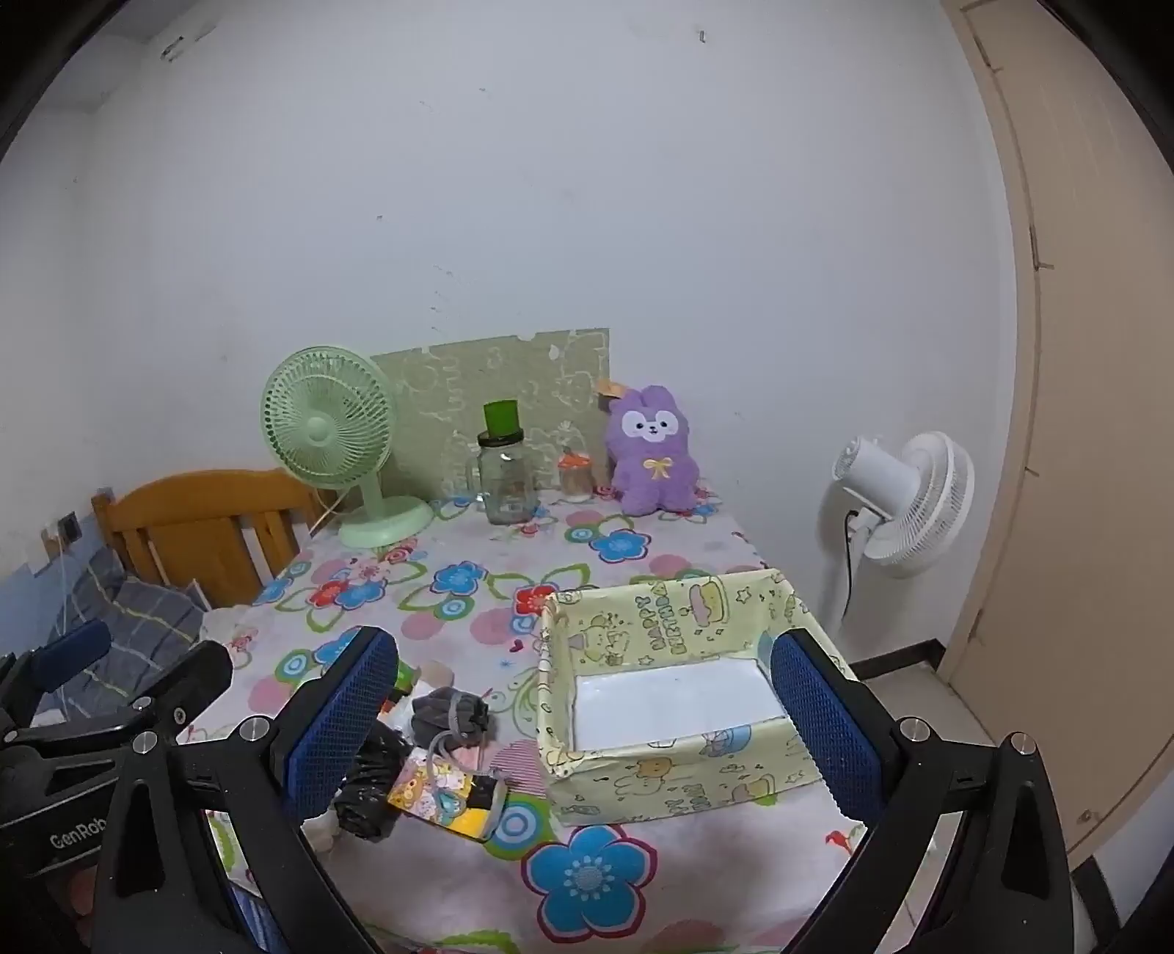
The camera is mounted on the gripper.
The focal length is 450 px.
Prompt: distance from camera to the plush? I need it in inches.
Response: 27.1 inches

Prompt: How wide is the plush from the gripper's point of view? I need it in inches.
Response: 4.8 inches

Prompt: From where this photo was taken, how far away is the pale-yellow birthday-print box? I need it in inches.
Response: 13.9 inches

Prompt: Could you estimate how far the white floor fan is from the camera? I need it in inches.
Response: 24.7 inches

